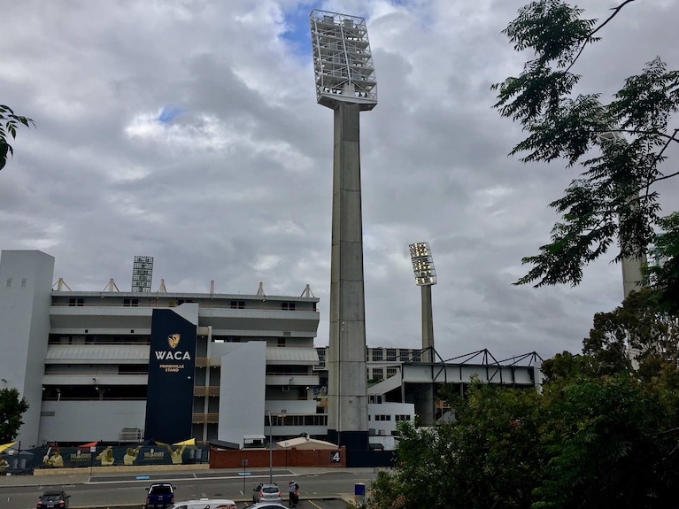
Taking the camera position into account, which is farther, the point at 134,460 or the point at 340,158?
the point at 340,158

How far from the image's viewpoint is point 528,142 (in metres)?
13.0

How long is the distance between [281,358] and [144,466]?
2426cm

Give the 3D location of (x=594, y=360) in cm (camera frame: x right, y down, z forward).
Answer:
(1480, 618, 3681)

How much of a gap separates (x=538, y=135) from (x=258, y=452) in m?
51.9

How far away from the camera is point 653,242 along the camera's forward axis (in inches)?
461

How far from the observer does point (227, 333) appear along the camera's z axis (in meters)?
77.8

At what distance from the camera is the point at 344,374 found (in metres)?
61.9

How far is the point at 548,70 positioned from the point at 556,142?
1424mm

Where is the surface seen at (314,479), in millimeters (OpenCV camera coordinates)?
(-2006, 18096, 50370)

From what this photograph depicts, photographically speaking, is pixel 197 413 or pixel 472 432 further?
pixel 197 413

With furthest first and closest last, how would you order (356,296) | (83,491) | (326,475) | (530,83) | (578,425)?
(356,296) > (326,475) > (83,491) > (530,83) > (578,425)

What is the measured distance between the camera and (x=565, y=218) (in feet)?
39.3

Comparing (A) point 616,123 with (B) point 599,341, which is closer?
(A) point 616,123

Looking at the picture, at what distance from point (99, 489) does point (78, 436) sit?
2934 cm

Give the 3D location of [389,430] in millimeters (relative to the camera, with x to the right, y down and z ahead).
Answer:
(5847, 20850, 74304)

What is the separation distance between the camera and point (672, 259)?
10.8 m

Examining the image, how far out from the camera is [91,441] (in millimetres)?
69664

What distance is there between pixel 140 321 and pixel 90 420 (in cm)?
1262

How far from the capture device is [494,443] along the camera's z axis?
42.2ft

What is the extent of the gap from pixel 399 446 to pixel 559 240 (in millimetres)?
5851

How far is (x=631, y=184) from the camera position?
11994 mm

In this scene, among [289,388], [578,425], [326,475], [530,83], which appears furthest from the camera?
[289,388]
